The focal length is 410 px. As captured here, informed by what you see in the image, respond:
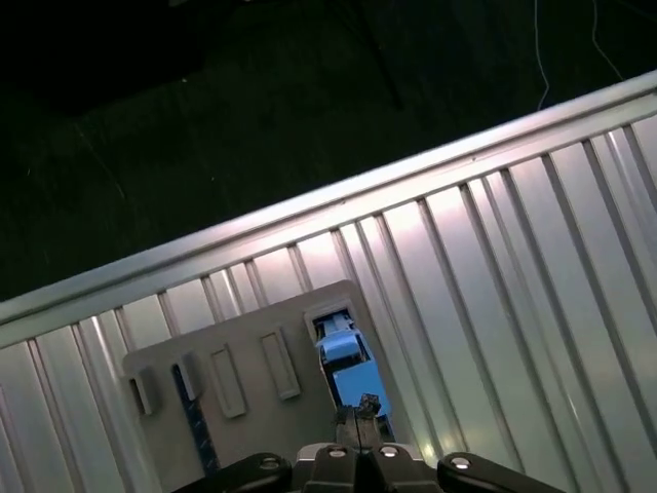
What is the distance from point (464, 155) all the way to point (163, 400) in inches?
13.00

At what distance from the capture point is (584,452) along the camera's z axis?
346 millimetres

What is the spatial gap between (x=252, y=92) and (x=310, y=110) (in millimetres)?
179

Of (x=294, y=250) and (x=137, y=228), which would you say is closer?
(x=294, y=250)

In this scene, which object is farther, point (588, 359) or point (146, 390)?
point (588, 359)

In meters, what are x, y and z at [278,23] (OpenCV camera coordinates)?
(-0.148, -0.676, 1.197)

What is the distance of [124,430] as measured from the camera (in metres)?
0.340

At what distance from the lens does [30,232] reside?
3.789 feet

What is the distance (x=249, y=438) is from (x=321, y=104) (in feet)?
3.384

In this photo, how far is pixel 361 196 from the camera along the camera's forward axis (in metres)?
0.354

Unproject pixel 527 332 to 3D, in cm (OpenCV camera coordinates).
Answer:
(17.2, 7.0, 35.0)

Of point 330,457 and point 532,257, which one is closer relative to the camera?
point 330,457

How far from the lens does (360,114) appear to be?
1.184 metres

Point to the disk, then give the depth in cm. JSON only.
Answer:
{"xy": [343, 362], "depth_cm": 19.1}

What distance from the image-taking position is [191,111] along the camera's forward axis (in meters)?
1.175

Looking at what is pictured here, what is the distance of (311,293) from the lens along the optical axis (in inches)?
13.51

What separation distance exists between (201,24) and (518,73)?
95.5 centimetres

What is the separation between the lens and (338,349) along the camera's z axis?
0.189 m
